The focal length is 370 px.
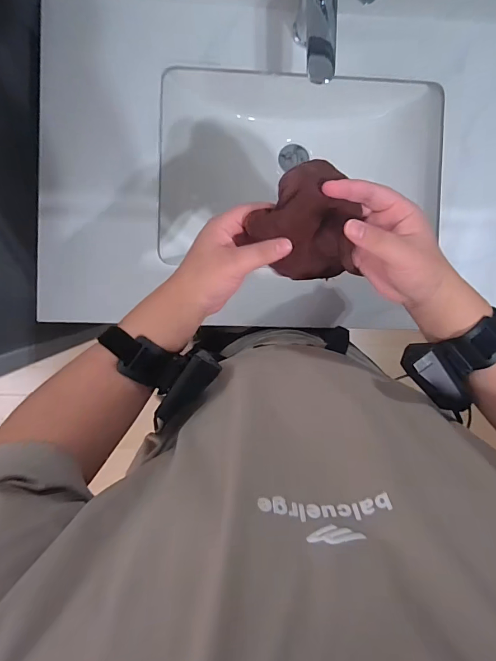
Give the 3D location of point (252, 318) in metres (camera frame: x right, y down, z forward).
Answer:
(0.009, -0.025, 0.590)

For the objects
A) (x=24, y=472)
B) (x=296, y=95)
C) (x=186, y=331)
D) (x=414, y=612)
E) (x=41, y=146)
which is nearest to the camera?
(x=414, y=612)

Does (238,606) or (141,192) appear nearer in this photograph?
(238,606)

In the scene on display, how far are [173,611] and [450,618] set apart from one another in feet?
0.411

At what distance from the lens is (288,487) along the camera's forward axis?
0.249m

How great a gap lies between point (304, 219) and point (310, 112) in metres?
0.471

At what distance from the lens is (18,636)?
0.197m

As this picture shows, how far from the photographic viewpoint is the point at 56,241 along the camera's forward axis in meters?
0.550

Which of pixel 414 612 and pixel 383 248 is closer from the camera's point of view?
pixel 414 612

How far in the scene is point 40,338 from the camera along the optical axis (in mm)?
699

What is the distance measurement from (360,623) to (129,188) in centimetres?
55.4

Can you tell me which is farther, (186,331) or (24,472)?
(186,331)

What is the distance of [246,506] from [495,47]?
71.8 centimetres

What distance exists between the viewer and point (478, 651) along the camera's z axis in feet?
0.546

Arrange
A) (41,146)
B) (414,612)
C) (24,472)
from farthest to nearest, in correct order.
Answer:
(41,146), (24,472), (414,612)

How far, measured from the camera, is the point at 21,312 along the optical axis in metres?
0.664

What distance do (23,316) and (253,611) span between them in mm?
636

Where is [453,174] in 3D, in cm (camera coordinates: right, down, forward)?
(32.9, -25.1, 53.9)

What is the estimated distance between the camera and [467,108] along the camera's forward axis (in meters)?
0.522

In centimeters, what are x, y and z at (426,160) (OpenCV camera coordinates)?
(30.0, -28.7, 56.5)

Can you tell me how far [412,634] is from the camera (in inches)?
6.89

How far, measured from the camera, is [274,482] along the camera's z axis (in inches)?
9.80

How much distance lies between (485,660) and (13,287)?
71.7cm
